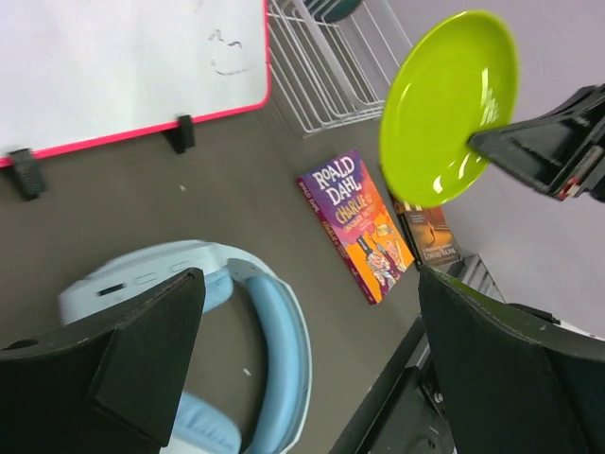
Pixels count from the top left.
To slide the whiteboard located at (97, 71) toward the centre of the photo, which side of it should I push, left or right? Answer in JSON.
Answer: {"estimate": "left"}
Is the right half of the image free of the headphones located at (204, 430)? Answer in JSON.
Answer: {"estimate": "yes"}
